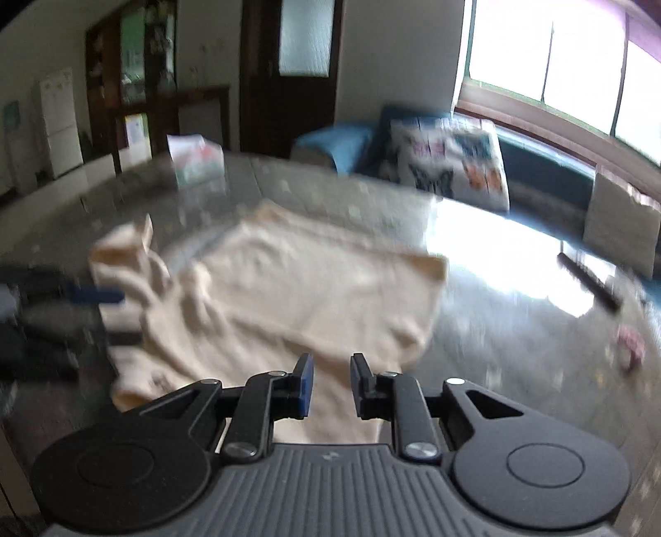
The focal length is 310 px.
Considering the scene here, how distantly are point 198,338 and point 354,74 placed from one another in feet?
6.643

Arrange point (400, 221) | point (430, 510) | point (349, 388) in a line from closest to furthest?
point (430, 510) < point (349, 388) < point (400, 221)

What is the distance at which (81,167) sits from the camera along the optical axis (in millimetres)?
2846

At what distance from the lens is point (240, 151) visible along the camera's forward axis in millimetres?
2366

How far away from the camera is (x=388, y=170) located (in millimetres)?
1482

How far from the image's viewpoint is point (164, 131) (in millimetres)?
2375

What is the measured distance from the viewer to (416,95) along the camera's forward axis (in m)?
1.591

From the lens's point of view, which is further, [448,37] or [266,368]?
[448,37]

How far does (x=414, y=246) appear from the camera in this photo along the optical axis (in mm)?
424

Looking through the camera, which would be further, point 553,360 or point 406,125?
point 406,125

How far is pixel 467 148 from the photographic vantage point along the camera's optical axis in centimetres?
134.9

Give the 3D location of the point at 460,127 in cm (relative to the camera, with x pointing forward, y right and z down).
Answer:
(139.0, 70.4, -85.9)

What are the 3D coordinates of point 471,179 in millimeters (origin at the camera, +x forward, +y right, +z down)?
(1318, 687, -522)

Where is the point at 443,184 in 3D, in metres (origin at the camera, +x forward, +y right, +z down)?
(1.339, 0.537, -0.488)

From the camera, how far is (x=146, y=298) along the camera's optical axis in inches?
11.52

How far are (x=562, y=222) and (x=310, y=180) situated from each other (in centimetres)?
164.0

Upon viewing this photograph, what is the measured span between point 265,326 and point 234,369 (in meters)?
0.058

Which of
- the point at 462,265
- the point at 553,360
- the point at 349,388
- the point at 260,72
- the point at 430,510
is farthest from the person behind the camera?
the point at 260,72

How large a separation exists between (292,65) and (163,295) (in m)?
2.552

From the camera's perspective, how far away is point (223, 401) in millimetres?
81

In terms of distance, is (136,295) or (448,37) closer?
(136,295)

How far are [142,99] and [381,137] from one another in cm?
185.4

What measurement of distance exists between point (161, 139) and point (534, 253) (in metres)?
3.127
